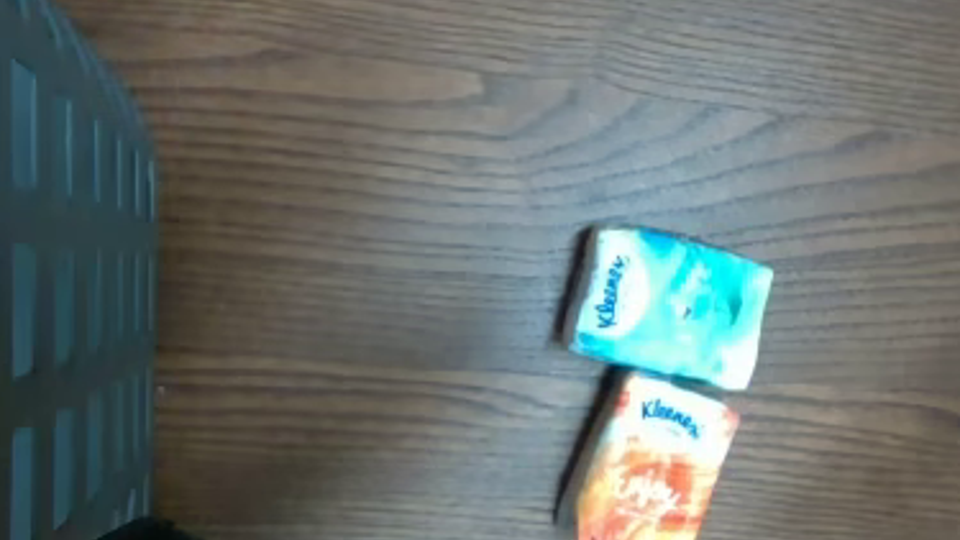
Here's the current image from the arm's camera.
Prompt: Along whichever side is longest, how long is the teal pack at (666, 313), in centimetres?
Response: 7.6 cm

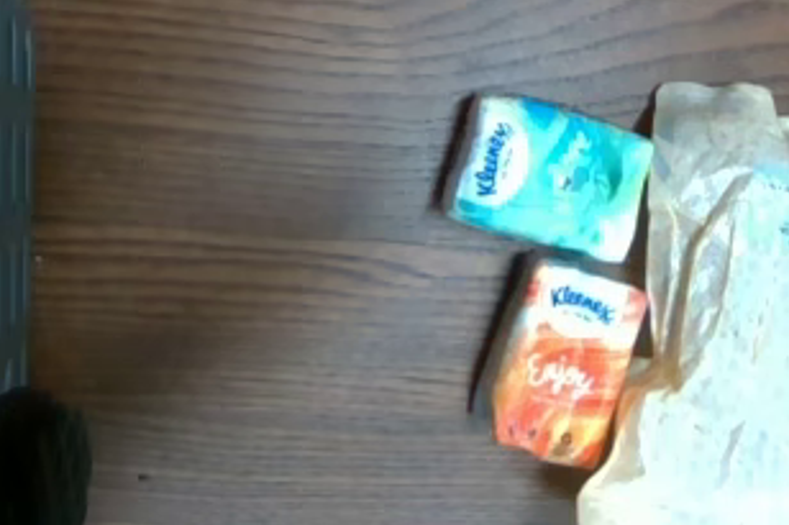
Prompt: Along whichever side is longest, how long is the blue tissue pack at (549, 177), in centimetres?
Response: 7.5 cm

